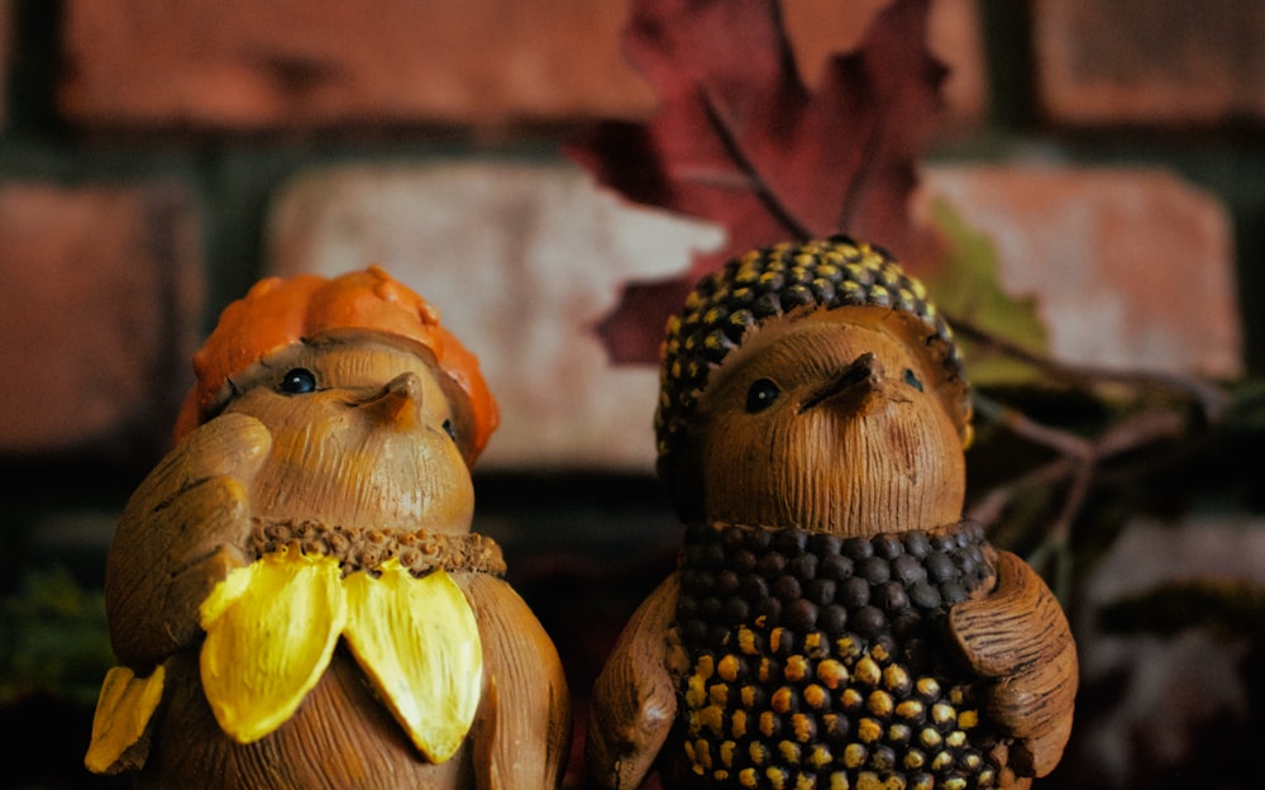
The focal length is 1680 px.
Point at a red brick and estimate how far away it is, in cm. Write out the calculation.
Position in the image: (601, 243)
Edges: (267, 266), (1231, 274)
Size in the image = √((1231 - 267)² + (274 - 266)²) = 964 px
True size ≈ 20.9 cm
Distance = focal length · true size / size in the image = 1680 · 20.9 / 964 = 36.4 cm
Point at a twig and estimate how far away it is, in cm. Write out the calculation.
Position in the image: (1098, 376)
Edges: (949, 323), (1230, 404)
Size in the image = √((1230 - 949)² + (404 - 323)²) = 292 px
True size ≈ 5.3 cm
Distance = focal length · true size / size in the image = 1680 · 5.3 / 292 = 30.5 cm
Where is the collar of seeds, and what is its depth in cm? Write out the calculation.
Position in the image: (380, 546)
Edges: (251, 533), (504, 558)
Size in the image = √((504 - 251)² + (558 - 533)²) = 254 px
True size ≈ 3.5 cm
Distance = focal length · true size / size in the image = 1680 · 3.5 / 254 = 23.1 cm
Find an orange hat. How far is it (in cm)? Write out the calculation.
Position in the image: (319, 317)
Edges: (210, 337), (473, 355)
Size in the image = √((473 - 210)² + (355 - 337)²) = 264 px
True size ≈ 3.9 cm
Distance = focal length · true size / size in the image = 1680 · 3.9 / 264 = 24.8 cm
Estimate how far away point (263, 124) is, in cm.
36.2
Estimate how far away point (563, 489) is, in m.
0.36
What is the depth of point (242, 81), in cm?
36.1
